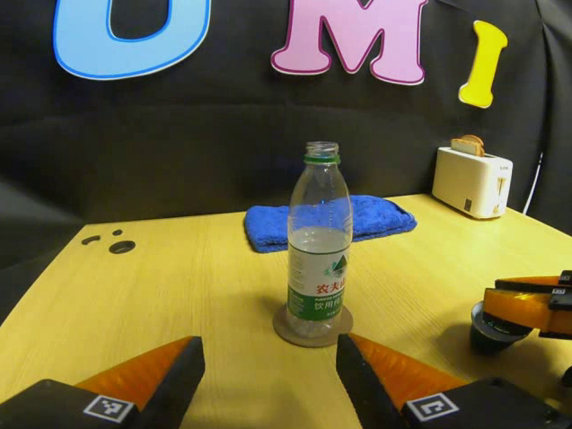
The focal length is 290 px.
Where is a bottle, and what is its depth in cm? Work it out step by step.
Pixel: (320, 223)
Endpoints: (288, 241), (350, 242)
Span in pixels = sqrt((350 - 288)**2 + (242 - 241)**2) = 62 px
Real span ~ 5.5 cm
Distance from the camera = focal length * real span / span in pixels = 290 * 5.5 / 62 = 25.7 cm
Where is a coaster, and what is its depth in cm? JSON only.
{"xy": [344, 324], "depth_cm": 29.9}
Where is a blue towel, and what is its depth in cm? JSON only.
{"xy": [383, 219], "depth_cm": 54.8}
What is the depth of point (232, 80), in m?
0.478
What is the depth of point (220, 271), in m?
0.413
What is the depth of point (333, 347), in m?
0.267
